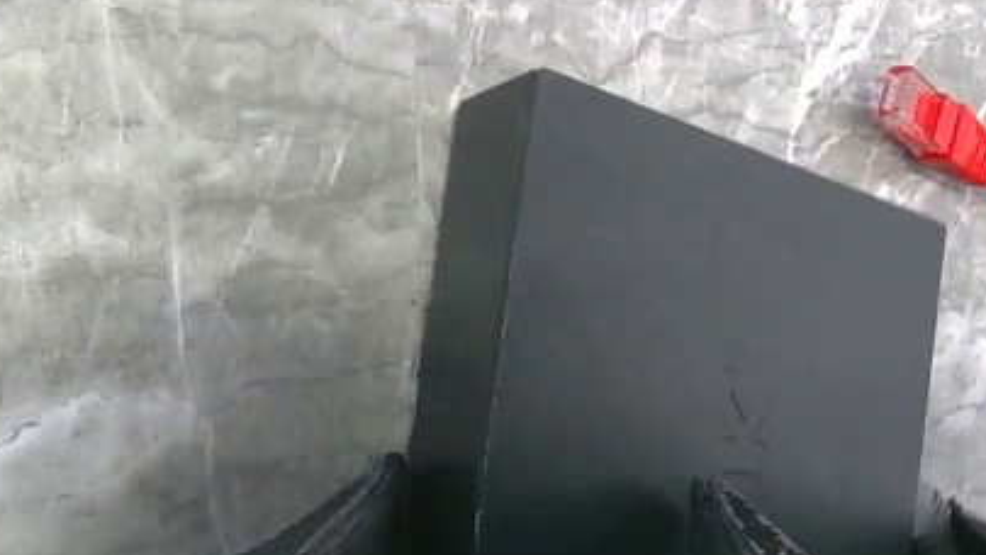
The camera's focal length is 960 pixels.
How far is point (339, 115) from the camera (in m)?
0.147
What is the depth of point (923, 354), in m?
0.188
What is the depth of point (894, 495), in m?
0.183
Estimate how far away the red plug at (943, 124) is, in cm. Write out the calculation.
True size ≈ 1.5 cm
Edge pixels: (919, 159), (958, 103)
Size in pixels = √((958 − 919)² + (159 − 103)²) = 68 px
Depth = focal length × true size / size in pixels = 960 × 1.5 / 68 = 21.2 cm
